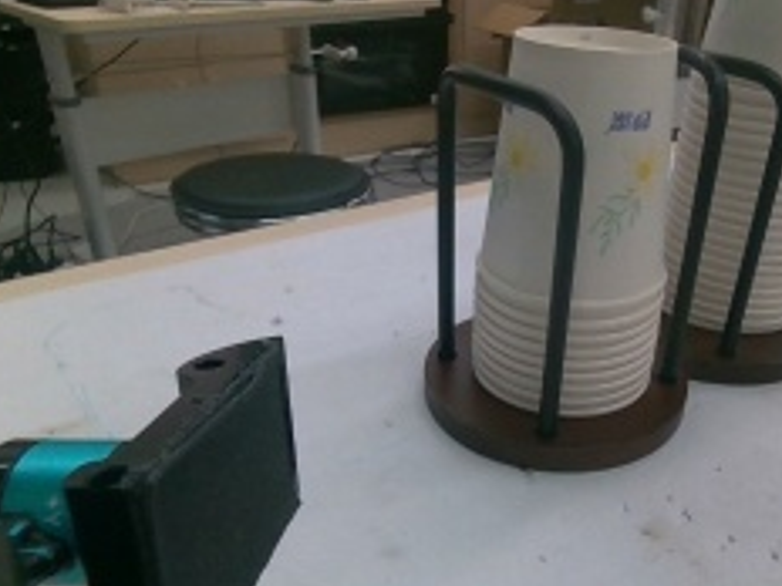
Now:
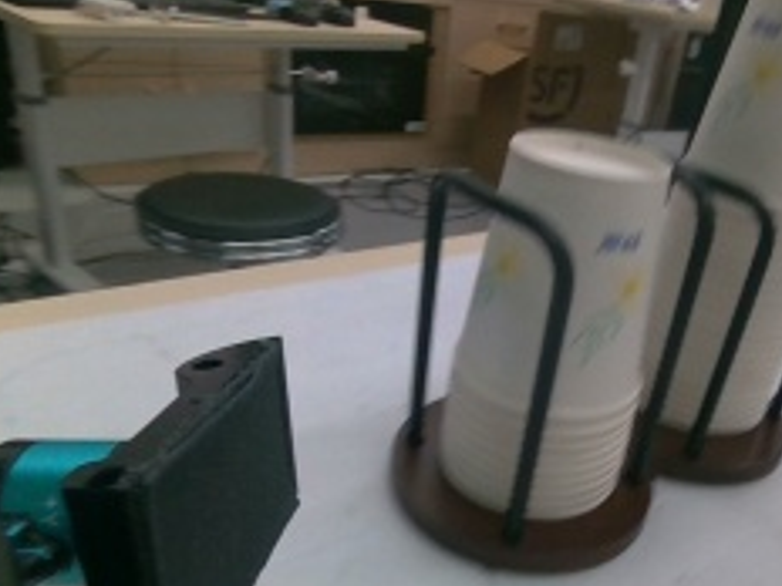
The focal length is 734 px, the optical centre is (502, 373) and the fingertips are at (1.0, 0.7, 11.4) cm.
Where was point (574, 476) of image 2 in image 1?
[605, 371]
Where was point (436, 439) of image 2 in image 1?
[467, 352]
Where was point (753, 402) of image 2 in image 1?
out of view
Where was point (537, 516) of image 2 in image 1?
[571, 413]
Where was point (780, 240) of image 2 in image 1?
out of view
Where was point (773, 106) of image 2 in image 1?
out of view
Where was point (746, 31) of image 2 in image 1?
out of view
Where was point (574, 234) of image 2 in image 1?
[583, 113]
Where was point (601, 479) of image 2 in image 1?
[633, 375]
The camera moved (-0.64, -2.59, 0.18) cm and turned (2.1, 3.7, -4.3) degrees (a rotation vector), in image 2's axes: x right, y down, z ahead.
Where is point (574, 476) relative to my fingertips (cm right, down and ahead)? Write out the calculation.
Match in image 1: (605, 371)
Lens distortion: small
Without the rotation = (605, 371) rotated by (-2.1, -3.7, 4.3) degrees = (556, 404)
Disparity in y = 404 - 476 = -72 px
Pixels from centre = 404 - 373 = 31 px
Depth = (focal length * move down - pixels from centre * move ahead) / disparity = (734 * (-2.59) - 31 * 0.18) / (-72) = (-1901.06 - 5.58) / (-72) = -1906.64 / (-72) = 26.5 cm
Right of the camera = (x - centre x) * depth / focal length = (574 - 502) * 26.5 / 734 = 2.6 cm
Down from the camera = (y - centre y) * depth / focal length = (476 - 373) * 26.5 / 734 = 3.7 cm
From the fingertips = (right, down, depth) - fingertips = (2.6, 3.7, 26.5) - (1.0, 0.7, 11.4) = (1.6, 3.0, 15.1) cm
Would closing now pinch that exact spot? no
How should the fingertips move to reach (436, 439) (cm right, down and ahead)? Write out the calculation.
Match in image 1: (467, 352)
Lens distortion: small
Without the rotation = (467, 352) rotated by (-2.1, -3.7, 4.3) degrees = (420, 374)
Disparity in y = 374 - 439 = -65 px
Pixels from centre = 374 - 373 = 1 px
Depth = (focal length * move down - pixels from centre * move ahead) / disparity = (734 * (-2.59) - 1 * 0.18) / (-65) = (-1901.06 - 0.18) / (-65) = -1901.24 / (-65) = 29.2 cm
Right of the camera = (x - centre x) * depth / focal length = (436 - 502) * 29.2 / 734 = -2.6 cm
Down from the camera = (y - centre y) * depth / focal length = (439 - 373) * 29.2 / 734 = 2.6 cm
From the fingertips = (right, down, depth) - fingertips = (-2.6, 2.6, 29.2) - (1.0, 0.7, 11.4) = (-3.6, 1.9, 17.8) cm
Would closing now pinch that exact spot? no
